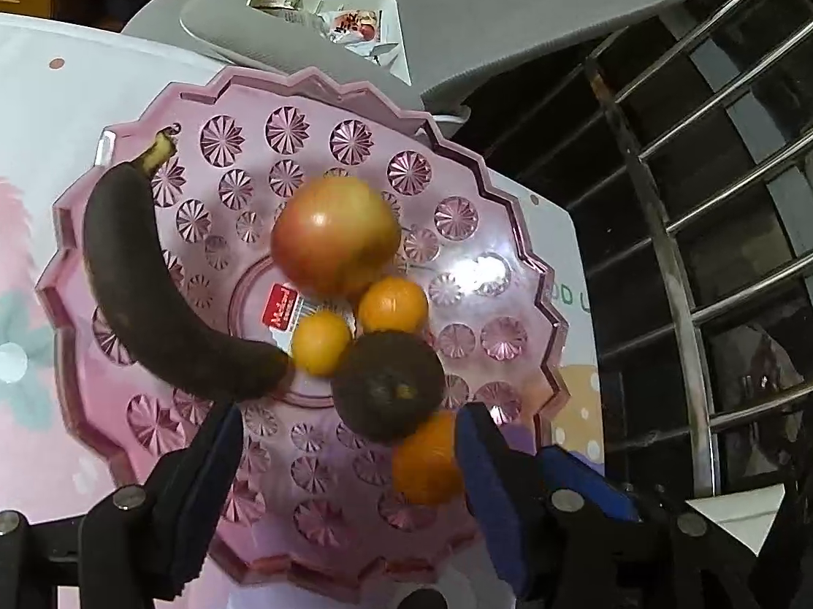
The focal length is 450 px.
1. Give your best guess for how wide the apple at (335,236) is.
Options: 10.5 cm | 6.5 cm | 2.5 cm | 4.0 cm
6.5 cm
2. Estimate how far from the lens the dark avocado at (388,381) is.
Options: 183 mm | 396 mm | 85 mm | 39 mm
183 mm
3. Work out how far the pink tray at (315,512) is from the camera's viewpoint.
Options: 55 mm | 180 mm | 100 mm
180 mm
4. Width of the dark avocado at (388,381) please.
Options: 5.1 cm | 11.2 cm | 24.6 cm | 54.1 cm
5.1 cm
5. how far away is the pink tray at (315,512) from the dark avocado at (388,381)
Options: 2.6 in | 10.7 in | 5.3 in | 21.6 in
2.6 in
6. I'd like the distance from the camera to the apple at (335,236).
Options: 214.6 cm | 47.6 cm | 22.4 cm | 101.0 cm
22.4 cm
